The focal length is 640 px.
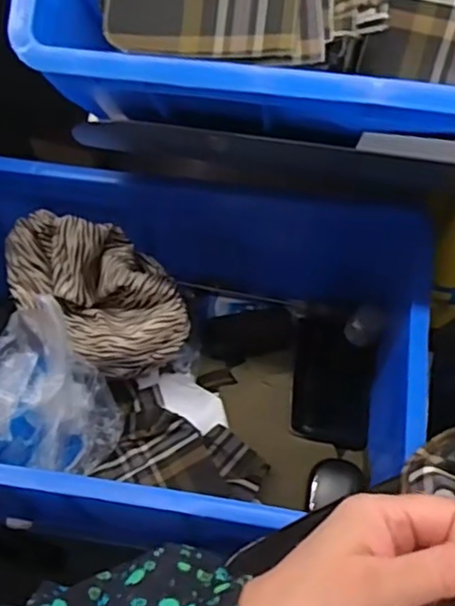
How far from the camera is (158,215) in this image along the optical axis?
2.629ft

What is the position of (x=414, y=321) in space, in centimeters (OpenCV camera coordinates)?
(17.7, 2.0, 60.9)

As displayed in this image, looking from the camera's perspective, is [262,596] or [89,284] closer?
[262,596]

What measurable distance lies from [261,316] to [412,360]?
25.7 cm

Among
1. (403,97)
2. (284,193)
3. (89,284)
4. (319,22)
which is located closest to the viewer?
(403,97)

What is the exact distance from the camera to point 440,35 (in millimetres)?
544

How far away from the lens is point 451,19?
544 millimetres

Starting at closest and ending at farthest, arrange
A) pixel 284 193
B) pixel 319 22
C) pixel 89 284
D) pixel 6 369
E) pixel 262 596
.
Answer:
pixel 262 596, pixel 319 22, pixel 6 369, pixel 89 284, pixel 284 193

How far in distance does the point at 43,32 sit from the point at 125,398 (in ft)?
1.314

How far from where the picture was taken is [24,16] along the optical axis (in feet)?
1.560

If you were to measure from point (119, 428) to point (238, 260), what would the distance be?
10.72 inches

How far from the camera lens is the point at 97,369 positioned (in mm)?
678

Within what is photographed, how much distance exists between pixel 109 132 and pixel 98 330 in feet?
0.667

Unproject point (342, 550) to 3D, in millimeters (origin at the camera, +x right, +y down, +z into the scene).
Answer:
(51, 110, 273)

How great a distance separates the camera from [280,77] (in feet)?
1.489

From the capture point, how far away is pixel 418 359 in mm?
589

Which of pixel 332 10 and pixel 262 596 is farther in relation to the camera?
pixel 332 10

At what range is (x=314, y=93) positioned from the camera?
44.5cm

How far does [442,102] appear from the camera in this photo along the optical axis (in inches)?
17.04

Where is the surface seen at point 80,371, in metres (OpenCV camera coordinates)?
(-0.154, 0.074, 0.669)

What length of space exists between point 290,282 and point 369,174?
6.51 inches

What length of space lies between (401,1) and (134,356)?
0.402 m

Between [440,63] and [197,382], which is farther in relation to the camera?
[197,382]
